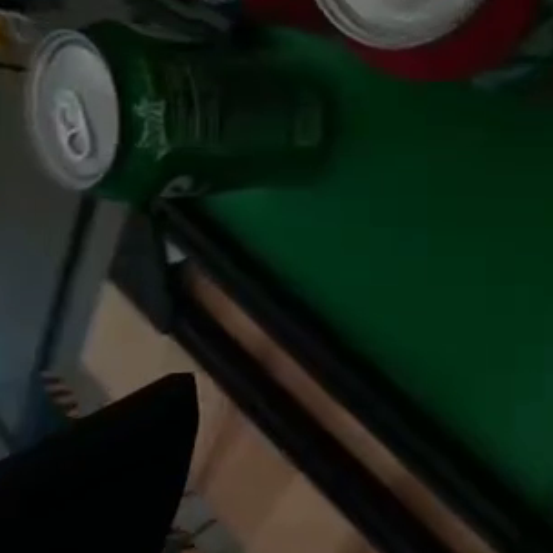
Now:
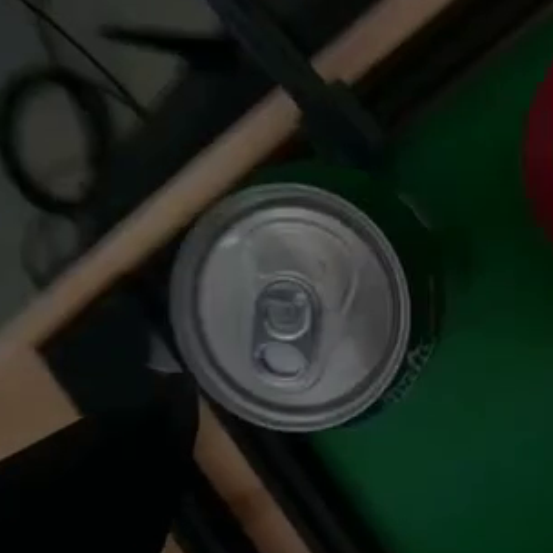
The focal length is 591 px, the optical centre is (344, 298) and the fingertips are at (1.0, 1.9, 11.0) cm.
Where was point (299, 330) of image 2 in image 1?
[79, 121]
